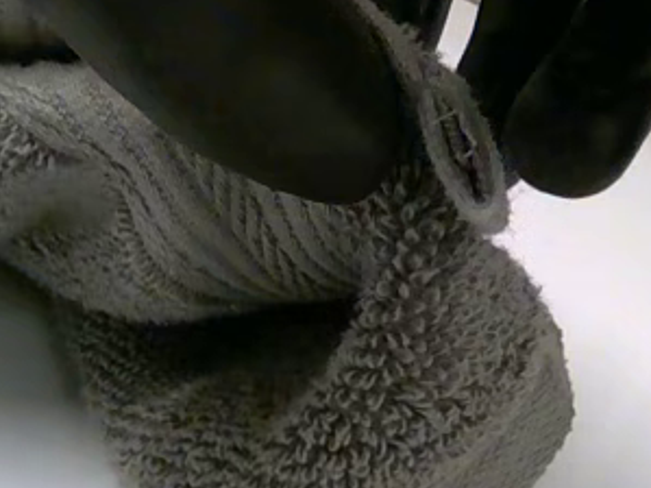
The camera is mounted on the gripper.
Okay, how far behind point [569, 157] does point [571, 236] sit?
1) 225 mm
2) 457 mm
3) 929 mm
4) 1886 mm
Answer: 1) 225 mm
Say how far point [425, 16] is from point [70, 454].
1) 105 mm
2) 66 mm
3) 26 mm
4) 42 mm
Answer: 1) 105 mm
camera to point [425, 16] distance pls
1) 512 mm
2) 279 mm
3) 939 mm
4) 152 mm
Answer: 4) 152 mm
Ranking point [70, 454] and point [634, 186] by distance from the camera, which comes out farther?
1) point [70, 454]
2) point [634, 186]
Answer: 2) point [634, 186]
